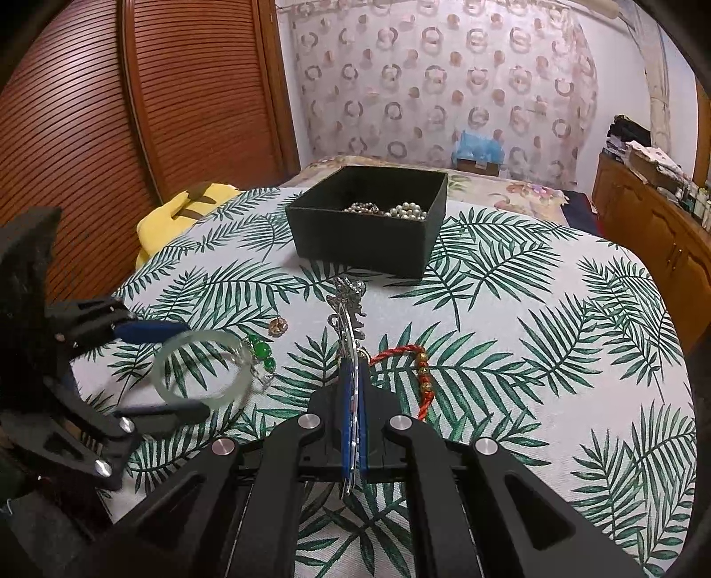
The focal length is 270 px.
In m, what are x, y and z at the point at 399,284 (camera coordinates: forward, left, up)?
(0.228, -0.037, 0.013)

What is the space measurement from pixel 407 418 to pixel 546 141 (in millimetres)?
2186

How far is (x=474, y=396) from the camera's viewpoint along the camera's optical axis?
0.147 meters

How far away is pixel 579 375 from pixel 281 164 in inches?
58.73

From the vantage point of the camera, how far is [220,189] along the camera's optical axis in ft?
2.270

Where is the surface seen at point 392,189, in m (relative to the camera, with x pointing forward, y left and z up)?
(0.304, -0.045, 0.131)

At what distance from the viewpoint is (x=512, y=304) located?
0.195 m

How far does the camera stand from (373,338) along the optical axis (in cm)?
19.0

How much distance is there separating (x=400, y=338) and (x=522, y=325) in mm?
97

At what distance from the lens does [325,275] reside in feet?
0.814

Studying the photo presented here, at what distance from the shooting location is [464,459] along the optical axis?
0.220 feet

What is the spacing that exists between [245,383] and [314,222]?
5.69 inches

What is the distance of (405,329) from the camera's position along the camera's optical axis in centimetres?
19.3

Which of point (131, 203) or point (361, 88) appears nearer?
point (131, 203)

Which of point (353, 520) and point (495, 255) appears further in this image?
point (495, 255)

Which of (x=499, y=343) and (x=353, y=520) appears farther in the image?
(x=499, y=343)

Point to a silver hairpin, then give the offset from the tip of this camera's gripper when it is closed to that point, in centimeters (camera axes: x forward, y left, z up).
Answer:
[349,311], offset (0.0, 0.4, 3.1)

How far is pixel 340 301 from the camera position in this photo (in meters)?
0.129
